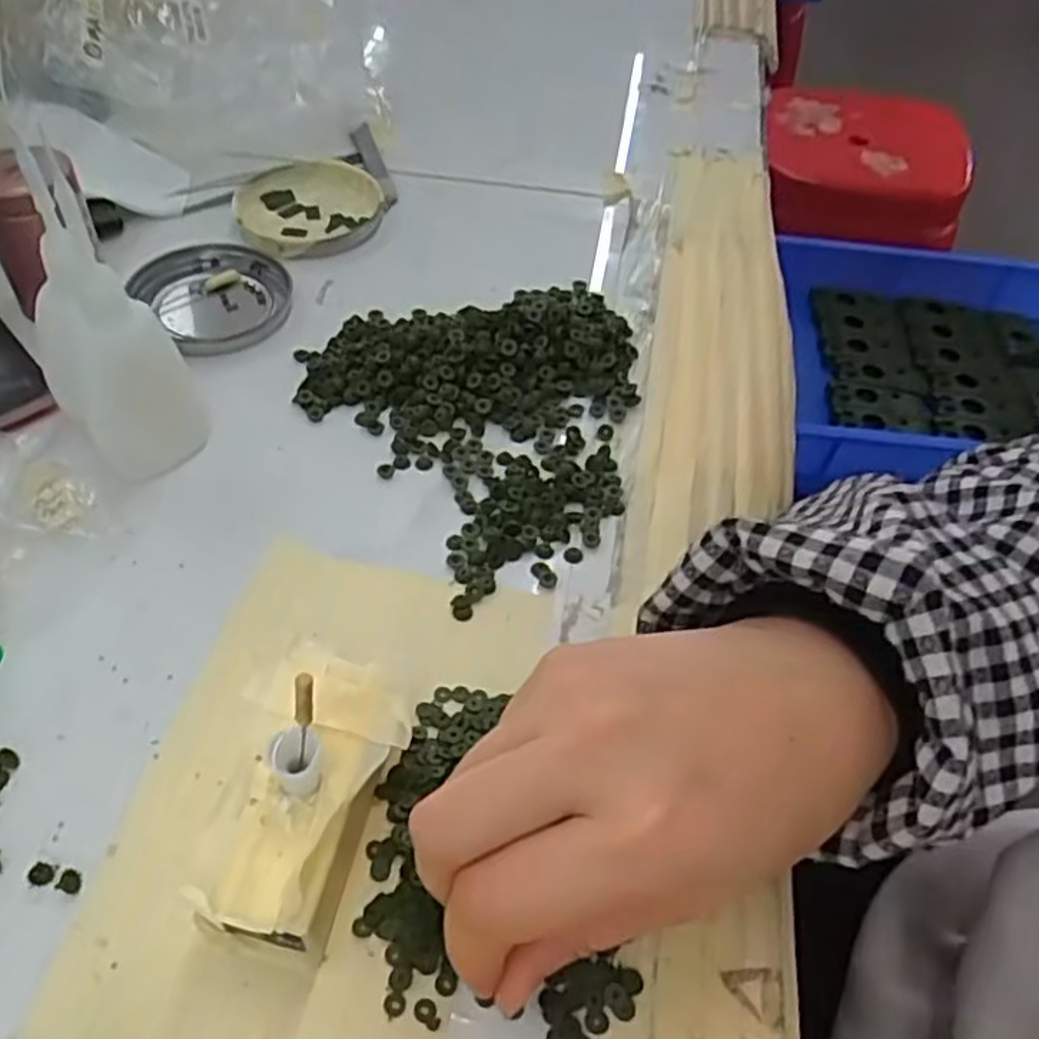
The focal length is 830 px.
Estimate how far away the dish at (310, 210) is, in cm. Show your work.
Edge pixels: (234, 218), (386, 199)
Real span: about 8.4 cm
Span in the image = sqrt((386 - 234)^2 + (218 - 199)^2) = 153 px
Depth = focal length * real span / span in the image = 830 * 8.4 / 153 = 45.6 cm
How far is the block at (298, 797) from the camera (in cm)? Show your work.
Edge pixels: (348, 660), (256, 938)
Real span: about 8.3 cm
Span in the image = sqrt((348 - 256)^2 + (938 - 660)^2) = 293 px
Depth = focal length * real span / span in the image = 830 * 8.3 / 293 = 23.5 cm
